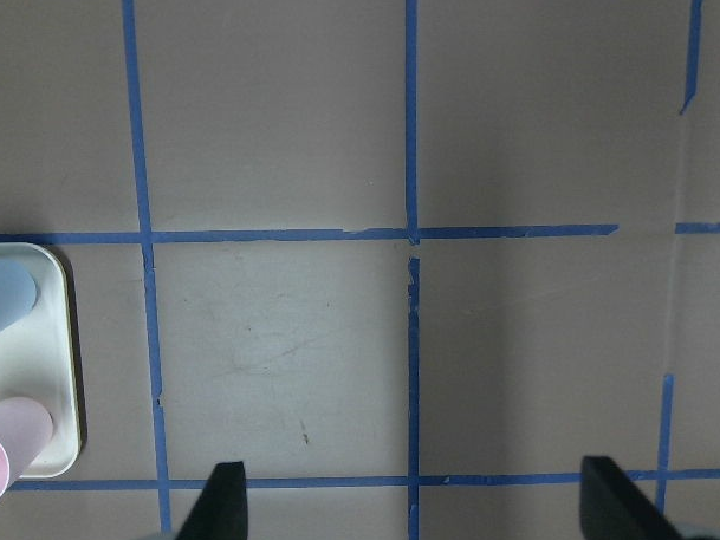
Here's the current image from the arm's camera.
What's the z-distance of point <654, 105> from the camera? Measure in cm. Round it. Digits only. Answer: 47
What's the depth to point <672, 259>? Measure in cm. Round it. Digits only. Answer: 49
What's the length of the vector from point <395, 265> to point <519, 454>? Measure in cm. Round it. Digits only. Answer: 22
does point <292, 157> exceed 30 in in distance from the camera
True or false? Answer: false
